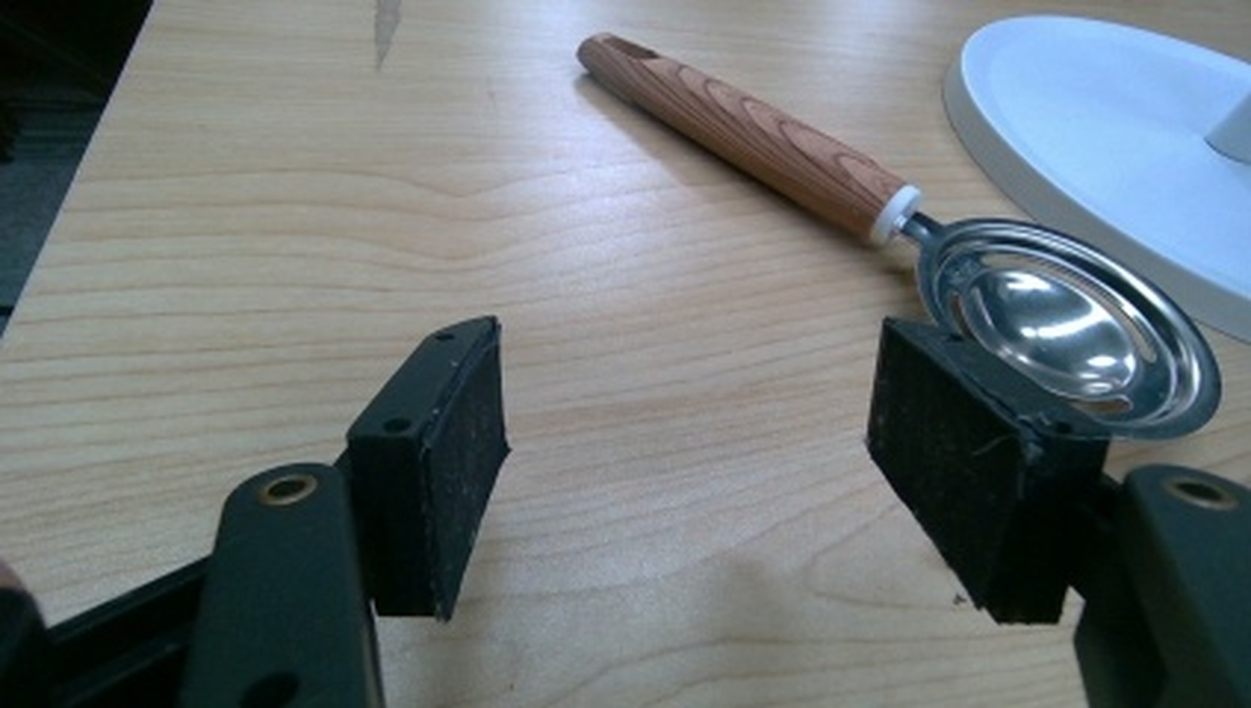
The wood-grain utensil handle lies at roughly 174 millimetres from the camera.
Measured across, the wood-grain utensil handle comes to 18 millimetres.
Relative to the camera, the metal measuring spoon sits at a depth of 164 millimetres.
